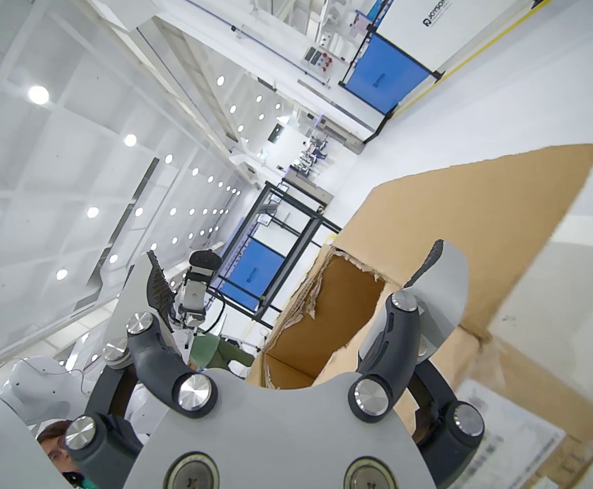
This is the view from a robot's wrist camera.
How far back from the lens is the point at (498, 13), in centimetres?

187.7 cm.

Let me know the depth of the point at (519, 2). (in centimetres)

167.6 cm.

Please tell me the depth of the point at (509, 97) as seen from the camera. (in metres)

1.381 m.

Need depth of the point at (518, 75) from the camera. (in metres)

1.381 m.

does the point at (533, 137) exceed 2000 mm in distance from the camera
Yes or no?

No.

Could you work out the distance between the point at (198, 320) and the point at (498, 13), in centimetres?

340.0 cm.

